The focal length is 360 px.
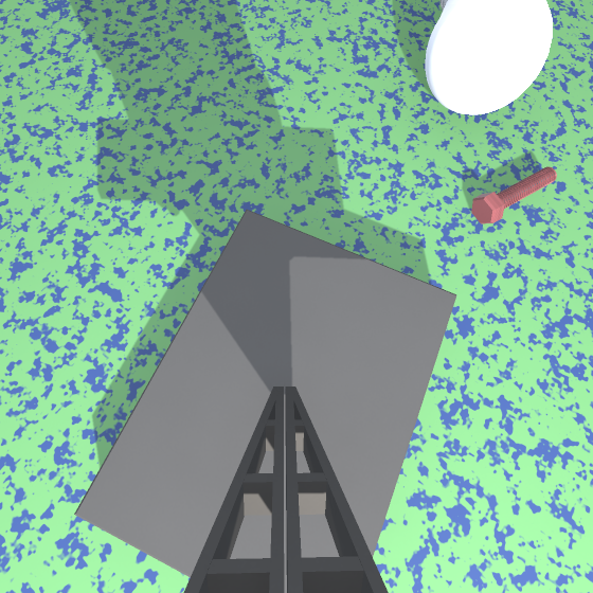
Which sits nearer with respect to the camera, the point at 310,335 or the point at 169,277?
the point at 310,335

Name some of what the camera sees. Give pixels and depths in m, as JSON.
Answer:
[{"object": "bulb", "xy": [486, 52], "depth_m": 0.146}, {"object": "box", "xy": [228, 373], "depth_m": 0.124}, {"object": "bolt", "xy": [496, 203], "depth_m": 0.156}]

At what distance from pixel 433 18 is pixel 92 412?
0.27 metres

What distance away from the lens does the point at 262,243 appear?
140mm

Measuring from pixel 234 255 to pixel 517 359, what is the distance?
0.399ft

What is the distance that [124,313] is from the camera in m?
0.15

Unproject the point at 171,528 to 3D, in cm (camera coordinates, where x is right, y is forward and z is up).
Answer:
(-3.8, 10.9, -7.0)

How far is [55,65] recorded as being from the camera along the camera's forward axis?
19.3 cm

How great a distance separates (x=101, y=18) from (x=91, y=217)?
12.9 centimetres

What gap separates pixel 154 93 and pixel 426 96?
143mm

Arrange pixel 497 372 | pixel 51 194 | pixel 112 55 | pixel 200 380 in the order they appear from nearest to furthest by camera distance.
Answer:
pixel 200 380
pixel 497 372
pixel 51 194
pixel 112 55

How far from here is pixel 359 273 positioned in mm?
137

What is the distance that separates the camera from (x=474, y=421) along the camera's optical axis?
14.0 cm

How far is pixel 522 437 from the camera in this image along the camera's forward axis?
138mm

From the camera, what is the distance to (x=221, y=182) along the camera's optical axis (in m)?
0.17

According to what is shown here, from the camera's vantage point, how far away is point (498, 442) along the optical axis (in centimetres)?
13.8

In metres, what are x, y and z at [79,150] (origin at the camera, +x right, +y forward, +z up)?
(-0.105, 0.176, 0.071)

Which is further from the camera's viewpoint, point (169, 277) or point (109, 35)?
point (109, 35)
